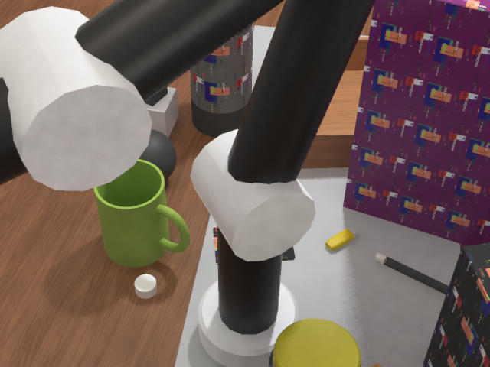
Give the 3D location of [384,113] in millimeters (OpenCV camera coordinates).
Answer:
(140, -70, 782)

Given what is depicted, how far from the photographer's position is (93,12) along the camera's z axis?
3.829ft

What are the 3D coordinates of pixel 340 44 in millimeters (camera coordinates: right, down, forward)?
(64, -94, 527)

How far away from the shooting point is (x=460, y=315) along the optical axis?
645 millimetres

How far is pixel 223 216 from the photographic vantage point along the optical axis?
1.992ft

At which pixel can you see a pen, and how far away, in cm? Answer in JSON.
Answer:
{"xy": [411, 273], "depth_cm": 82.3}

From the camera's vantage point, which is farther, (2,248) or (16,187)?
(16,187)

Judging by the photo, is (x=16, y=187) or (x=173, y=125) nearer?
(x=16, y=187)

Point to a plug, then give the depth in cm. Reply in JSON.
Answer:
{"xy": [341, 238], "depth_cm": 85.4}

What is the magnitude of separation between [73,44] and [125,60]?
0.098 ft

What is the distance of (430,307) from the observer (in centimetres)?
80.2

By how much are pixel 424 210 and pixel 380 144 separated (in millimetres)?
96

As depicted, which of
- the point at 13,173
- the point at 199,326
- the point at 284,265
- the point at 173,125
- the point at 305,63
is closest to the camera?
the point at 13,173

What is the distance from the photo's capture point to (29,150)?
41.6 centimetres

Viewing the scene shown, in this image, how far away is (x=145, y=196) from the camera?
852mm

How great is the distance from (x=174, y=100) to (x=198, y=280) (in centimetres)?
25.6

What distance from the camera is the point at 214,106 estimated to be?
942 millimetres

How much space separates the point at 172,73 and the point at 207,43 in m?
0.03

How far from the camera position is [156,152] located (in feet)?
2.87
